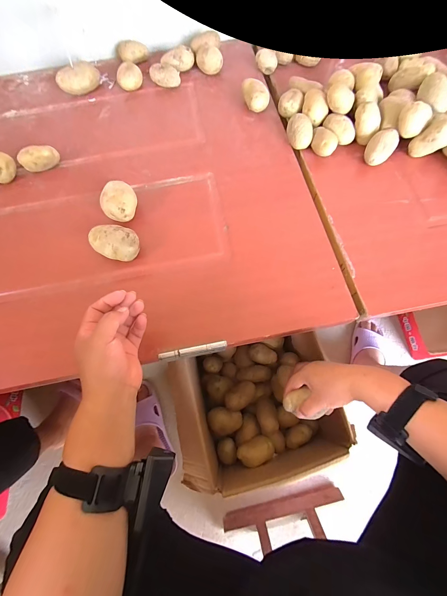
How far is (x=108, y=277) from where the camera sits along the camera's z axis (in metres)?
0.453

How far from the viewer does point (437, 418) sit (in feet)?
0.922

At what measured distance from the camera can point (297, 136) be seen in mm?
516

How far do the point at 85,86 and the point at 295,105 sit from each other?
481 millimetres

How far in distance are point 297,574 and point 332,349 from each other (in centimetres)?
60.2

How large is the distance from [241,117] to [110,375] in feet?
1.927

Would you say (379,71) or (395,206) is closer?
(395,206)

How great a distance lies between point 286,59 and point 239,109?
20.6cm

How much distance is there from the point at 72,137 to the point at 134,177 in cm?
19.6

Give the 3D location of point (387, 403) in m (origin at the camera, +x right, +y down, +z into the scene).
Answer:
(0.197, 0.127, 0.312)

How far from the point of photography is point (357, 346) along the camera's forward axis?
76.8cm

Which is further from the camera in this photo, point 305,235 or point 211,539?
point 211,539

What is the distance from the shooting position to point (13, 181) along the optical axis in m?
0.525

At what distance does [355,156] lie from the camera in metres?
0.540

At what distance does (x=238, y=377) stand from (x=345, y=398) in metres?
0.333

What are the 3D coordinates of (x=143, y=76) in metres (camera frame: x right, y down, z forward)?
(-0.192, -0.534, 0.625)

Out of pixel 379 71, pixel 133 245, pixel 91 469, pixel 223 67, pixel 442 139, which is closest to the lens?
pixel 91 469

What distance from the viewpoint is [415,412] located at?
11.60 inches

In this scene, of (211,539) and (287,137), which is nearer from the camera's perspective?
(287,137)

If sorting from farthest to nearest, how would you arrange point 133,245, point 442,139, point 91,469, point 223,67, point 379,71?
point 223,67 → point 379,71 → point 442,139 → point 133,245 → point 91,469

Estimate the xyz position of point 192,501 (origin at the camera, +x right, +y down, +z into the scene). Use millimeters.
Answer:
(-80, 520, 664)

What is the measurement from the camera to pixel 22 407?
2.396 ft

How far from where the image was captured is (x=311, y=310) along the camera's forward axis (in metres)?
0.415
